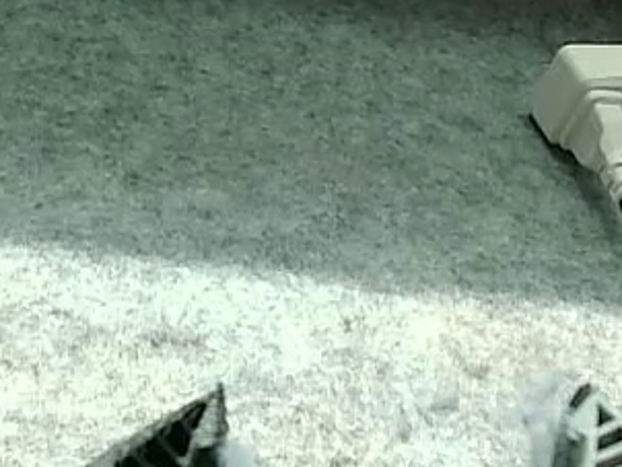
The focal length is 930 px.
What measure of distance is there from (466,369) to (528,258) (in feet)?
0.167

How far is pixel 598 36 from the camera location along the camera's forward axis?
0.380 metres

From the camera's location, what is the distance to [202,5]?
0.338m

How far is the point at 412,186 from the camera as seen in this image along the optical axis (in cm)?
29.3

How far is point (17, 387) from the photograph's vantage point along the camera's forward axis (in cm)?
21.4

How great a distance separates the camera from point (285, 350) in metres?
0.238

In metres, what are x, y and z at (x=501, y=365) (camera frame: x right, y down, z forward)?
(0.051, 0.035, 0.249)

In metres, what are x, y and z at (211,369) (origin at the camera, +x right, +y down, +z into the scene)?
(-0.025, 0.034, 0.229)

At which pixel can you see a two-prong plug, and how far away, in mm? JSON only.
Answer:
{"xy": [610, 132], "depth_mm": 297}

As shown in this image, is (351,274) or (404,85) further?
(404,85)

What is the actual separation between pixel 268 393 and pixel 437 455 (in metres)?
0.044

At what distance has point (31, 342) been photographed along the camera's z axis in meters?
0.223

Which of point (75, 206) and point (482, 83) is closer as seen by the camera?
point (75, 206)

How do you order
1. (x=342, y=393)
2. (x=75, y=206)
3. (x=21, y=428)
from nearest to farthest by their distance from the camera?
(x=21, y=428)
(x=342, y=393)
(x=75, y=206)

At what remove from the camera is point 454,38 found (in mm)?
357

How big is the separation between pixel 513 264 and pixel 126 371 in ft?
0.397

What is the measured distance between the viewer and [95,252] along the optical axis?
24.7 centimetres

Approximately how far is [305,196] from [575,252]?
84 millimetres
